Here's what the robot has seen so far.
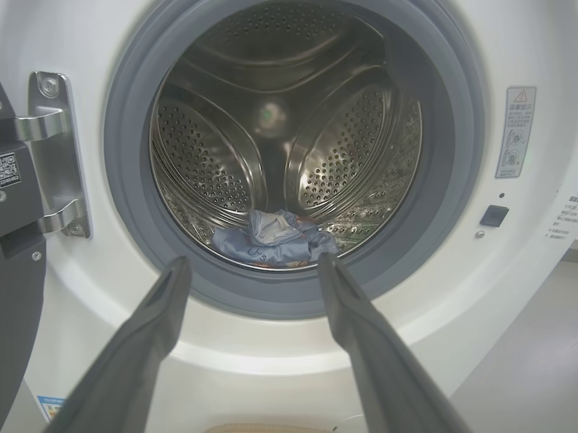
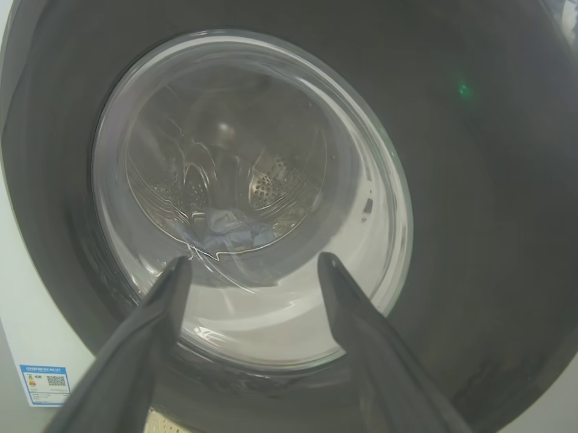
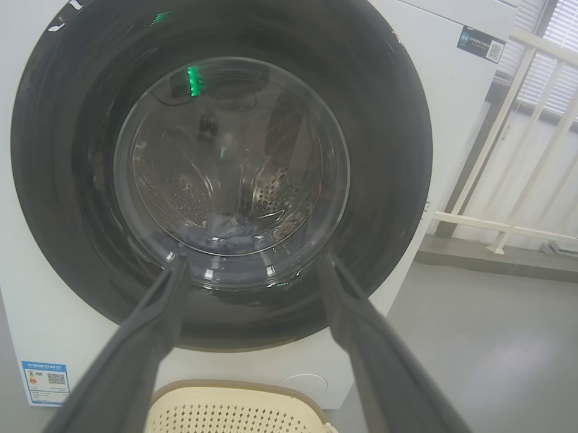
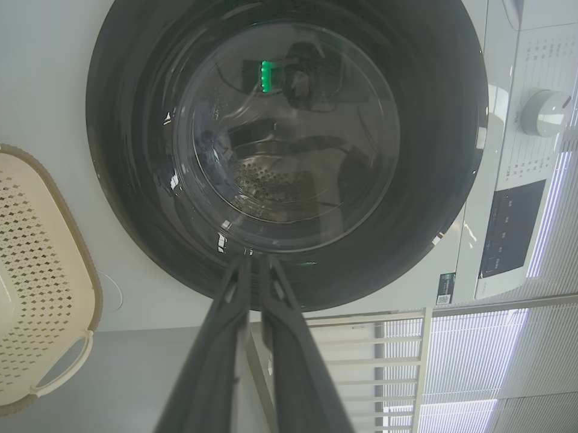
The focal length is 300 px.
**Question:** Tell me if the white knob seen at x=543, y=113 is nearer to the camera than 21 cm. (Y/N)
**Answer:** N.

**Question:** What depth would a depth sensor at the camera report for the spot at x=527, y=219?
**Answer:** 44.6 cm.

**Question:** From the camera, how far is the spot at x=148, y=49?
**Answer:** 31.5 cm.

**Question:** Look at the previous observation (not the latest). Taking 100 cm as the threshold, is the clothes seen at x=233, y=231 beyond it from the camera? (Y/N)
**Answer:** N.

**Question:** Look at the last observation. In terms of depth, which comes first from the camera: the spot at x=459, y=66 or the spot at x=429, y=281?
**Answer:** The spot at x=459, y=66.

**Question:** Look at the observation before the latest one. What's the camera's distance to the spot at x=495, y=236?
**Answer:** 181.1 cm.

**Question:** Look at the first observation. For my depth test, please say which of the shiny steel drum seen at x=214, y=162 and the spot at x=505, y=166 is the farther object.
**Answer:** The shiny steel drum seen at x=214, y=162.

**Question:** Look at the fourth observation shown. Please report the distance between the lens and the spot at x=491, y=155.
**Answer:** 39.5 cm.

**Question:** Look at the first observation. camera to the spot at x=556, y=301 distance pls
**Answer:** 109.7 cm.

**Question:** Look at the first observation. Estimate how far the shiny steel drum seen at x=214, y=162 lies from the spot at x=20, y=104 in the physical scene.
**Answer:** 40.7 cm.

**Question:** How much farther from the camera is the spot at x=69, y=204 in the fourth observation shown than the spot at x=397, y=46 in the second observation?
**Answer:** 25.9 cm.

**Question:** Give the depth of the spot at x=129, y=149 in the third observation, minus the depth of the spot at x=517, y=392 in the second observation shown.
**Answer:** 15.1 cm.

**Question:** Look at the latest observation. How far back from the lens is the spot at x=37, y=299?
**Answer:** 42.4 cm.

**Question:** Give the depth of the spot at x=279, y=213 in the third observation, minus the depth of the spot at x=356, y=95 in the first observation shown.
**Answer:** -16.7 cm.

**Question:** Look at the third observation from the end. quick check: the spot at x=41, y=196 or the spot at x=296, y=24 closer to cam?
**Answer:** The spot at x=296, y=24.

